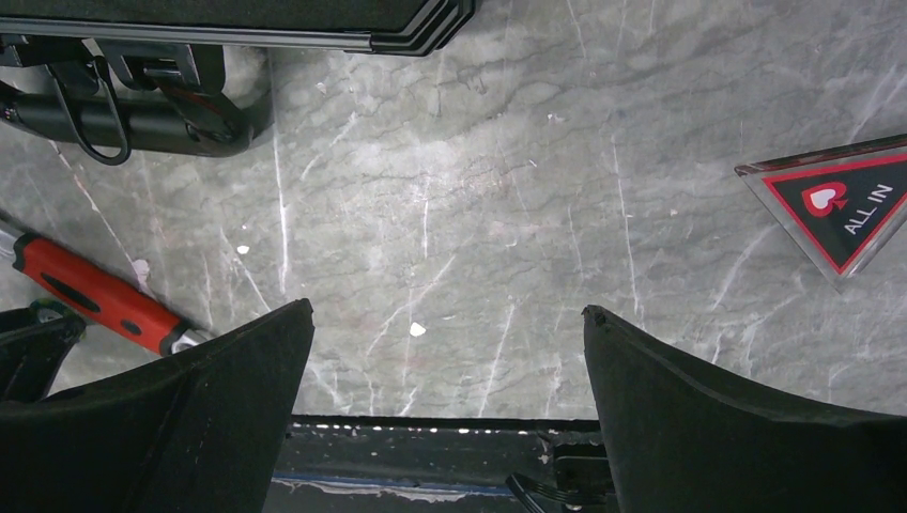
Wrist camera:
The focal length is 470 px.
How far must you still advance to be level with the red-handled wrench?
0.080m
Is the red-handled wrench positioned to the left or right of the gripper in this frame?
left
